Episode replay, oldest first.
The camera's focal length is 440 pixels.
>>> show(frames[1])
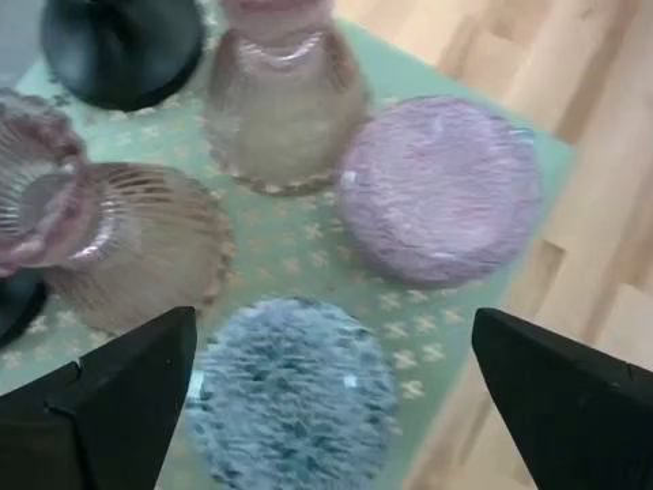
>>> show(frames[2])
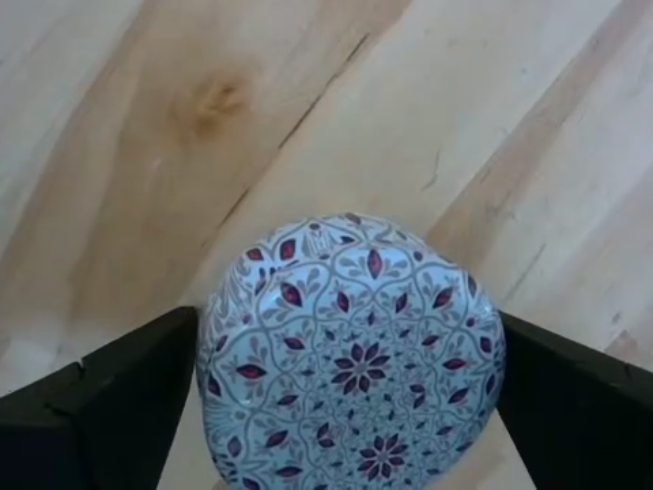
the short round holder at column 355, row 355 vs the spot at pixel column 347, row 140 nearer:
the short round holder at column 355, row 355
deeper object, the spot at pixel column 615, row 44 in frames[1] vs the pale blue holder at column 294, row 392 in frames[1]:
the spot at pixel column 615, row 44 in frames[1]
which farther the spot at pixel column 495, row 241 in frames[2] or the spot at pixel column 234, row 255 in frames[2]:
the spot at pixel column 495, row 241 in frames[2]
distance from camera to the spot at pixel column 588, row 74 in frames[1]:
35.0 cm
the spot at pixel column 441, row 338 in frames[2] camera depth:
8.4 cm
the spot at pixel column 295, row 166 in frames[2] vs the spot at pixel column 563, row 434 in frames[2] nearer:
the spot at pixel column 563, row 434 in frames[2]
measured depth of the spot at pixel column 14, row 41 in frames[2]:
7.8 cm
